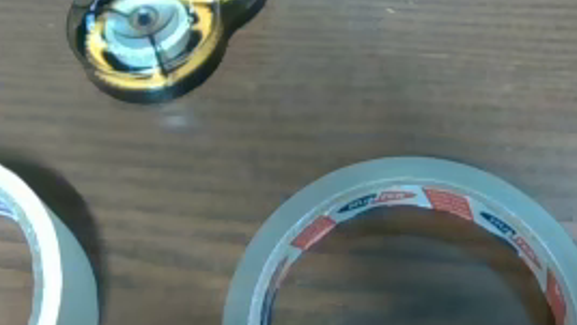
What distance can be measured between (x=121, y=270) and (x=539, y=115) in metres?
0.129

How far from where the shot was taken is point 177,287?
7.57 inches

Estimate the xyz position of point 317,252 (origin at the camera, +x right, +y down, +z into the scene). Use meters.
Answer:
(0.008, 0.025, 0.192)

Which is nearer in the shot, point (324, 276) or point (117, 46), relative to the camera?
point (324, 276)

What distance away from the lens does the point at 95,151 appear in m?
0.216

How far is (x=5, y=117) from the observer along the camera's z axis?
226 millimetres

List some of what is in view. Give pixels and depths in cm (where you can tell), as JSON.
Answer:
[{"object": "clear tape roll", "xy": [414, 190]}, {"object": "white tape roll", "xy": [65, 295], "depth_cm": 17.4}]

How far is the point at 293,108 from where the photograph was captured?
0.216 m

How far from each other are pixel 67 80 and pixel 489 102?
0.437ft

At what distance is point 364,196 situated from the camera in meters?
0.187

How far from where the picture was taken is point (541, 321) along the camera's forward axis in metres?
0.175

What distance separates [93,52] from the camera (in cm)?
22.3

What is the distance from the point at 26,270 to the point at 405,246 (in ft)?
0.344

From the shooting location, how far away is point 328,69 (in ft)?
0.727

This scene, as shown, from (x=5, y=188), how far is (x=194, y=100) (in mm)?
63

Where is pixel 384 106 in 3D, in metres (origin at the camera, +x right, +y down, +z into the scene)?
(0.030, -0.017, 0.213)

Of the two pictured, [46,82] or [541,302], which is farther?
[46,82]
